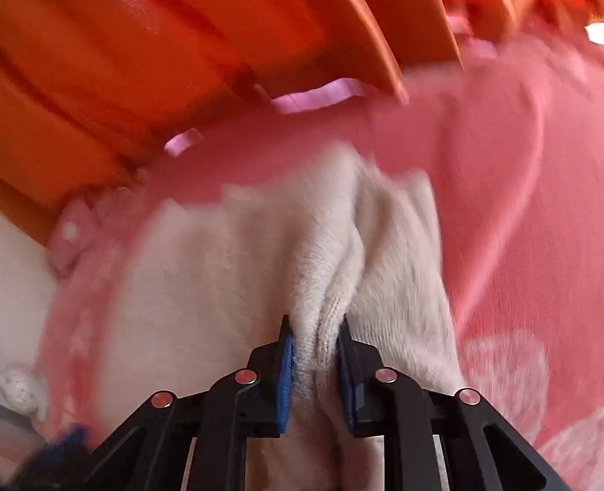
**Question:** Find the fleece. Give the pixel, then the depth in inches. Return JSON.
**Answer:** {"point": [311, 269], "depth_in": 4.7}

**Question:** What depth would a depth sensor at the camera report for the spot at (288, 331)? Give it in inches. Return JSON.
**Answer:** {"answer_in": 4.2}

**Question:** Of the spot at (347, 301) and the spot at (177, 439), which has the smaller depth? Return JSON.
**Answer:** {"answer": "spot at (177, 439)"}

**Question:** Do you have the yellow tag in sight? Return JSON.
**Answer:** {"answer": false}

